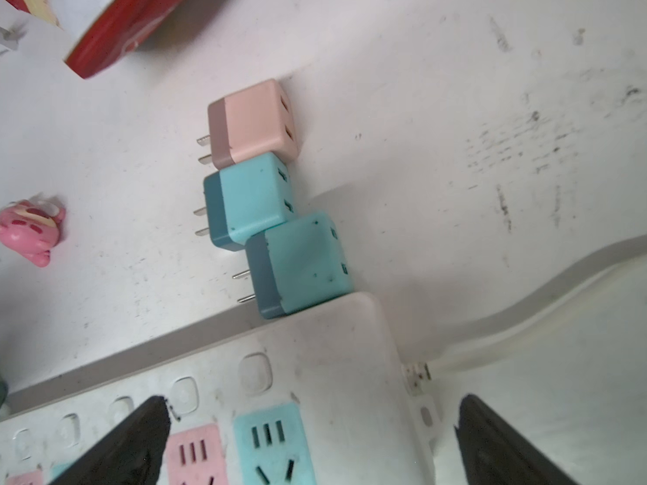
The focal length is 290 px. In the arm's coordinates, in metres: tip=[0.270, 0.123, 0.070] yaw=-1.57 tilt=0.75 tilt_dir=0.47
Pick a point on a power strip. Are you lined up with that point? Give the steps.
Power strip: pixel (301, 423)
Going straight down, the gripper lands at: (338, 384)
Gap right in the image ≈ -0.016 m
Gap up in the image ≈ -0.016 m
Image right, in the arm's axes = (cos(yaw), sin(yaw)) = (cos(-1.57), sin(-1.57)) = (0.001, -1.000)
Image up, in the arm's axes = (-sin(yaw), cos(yaw)) = (1.000, 0.001)
Move = gap right * image right + gap up * image up = -0.016 * (0.001, -1.000) + (-0.016) * (1.000, 0.001) = (-0.016, 0.016) m
Goal = tip + move = (0.270, 0.123) + (-0.016, 0.016) = (0.254, 0.139) m
Length of the move = sqrt((-0.016)^2 + 0.016^2) = 0.023 m
Lined up (within 0.02 m)? 0.023 >= 0.02, so no
